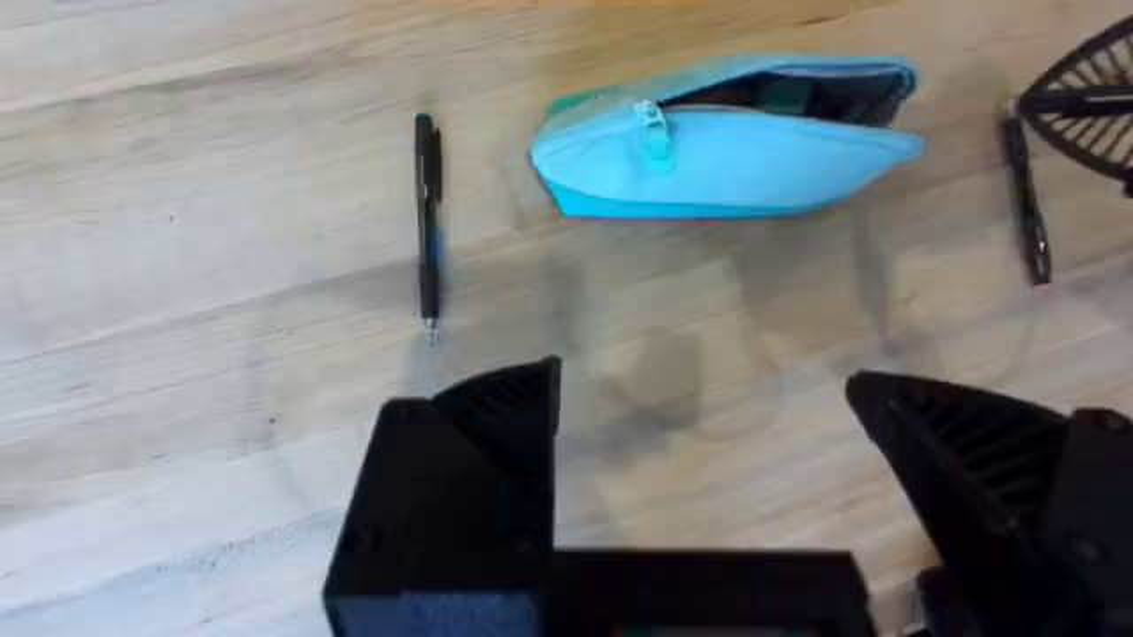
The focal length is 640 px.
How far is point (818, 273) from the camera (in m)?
0.463
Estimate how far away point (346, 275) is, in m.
0.403
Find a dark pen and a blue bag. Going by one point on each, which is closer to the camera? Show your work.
Dark pen: at (427, 133), depth ≈ 40.4 cm
Blue bag: at (749, 135), depth ≈ 36.0 cm
Depths: 36.0 < 40.4
Answer: blue bag
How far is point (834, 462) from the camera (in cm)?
46.5
